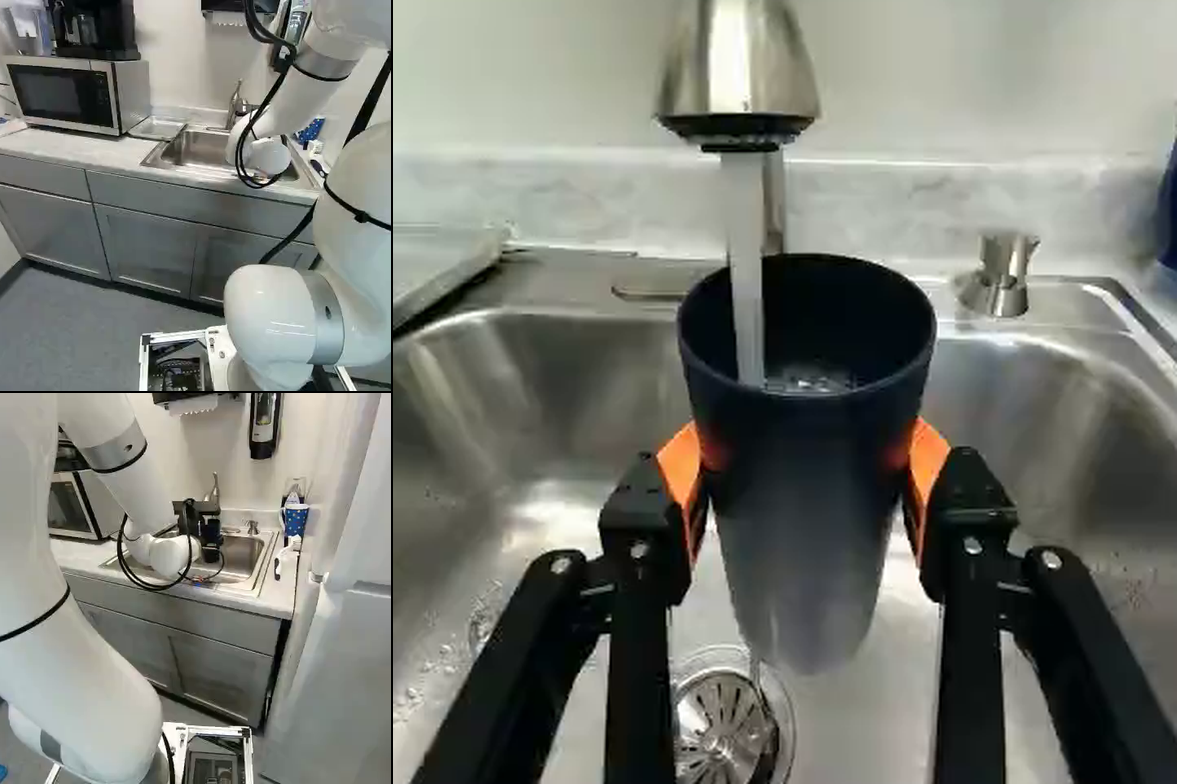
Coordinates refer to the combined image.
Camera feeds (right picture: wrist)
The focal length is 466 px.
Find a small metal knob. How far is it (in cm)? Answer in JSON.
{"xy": [1002, 276], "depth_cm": 35.8}
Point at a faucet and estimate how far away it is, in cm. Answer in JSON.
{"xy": [739, 45], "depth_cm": 13.2}
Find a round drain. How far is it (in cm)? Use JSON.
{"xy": [727, 728], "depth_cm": 32.7}
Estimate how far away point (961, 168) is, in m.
0.407
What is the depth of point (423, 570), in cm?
36.2
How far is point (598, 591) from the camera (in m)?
0.118
